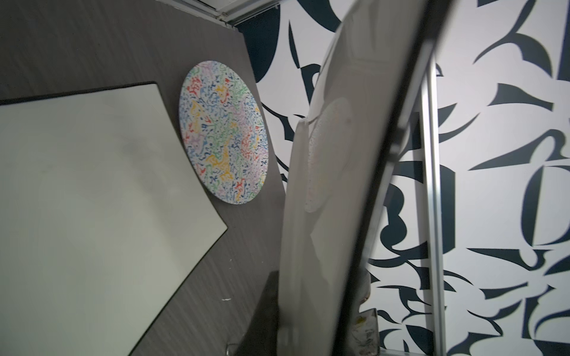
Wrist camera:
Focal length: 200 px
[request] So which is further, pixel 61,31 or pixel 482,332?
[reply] pixel 482,332
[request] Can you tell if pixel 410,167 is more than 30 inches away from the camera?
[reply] no
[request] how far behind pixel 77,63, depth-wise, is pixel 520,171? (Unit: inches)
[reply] 11.2 inches
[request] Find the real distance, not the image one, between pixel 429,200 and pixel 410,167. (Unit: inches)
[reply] 3.7 inches
